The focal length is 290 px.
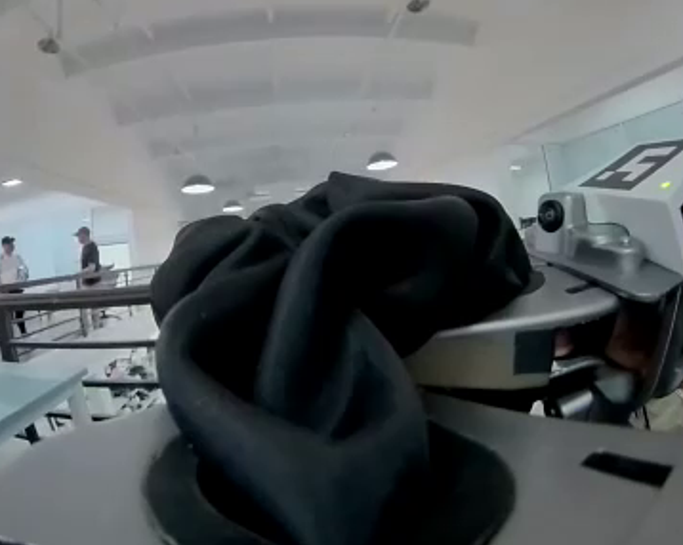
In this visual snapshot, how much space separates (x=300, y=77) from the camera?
3.79 m

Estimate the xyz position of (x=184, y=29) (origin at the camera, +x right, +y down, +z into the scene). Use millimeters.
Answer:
(-1849, -2853, 2376)

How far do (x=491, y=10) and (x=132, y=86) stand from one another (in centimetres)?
519.0

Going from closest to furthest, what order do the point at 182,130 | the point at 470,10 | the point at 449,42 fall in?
the point at 470,10 → the point at 449,42 → the point at 182,130

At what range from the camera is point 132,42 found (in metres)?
2.29

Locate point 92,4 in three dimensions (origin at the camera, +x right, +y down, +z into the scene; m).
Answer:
(-2.505, -2.635, 1.505)

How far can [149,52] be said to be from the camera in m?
2.56

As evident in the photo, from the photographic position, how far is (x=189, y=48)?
2.70m

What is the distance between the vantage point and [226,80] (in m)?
3.55

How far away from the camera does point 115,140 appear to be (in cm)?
382.7

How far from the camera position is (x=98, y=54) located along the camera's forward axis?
7.325 ft

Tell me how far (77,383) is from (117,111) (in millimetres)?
4877

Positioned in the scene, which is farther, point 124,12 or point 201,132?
point 201,132

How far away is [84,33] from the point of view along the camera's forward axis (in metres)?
1.83

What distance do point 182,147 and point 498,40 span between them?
587.2cm

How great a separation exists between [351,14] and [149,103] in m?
3.44

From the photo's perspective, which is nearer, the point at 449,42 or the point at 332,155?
the point at 449,42
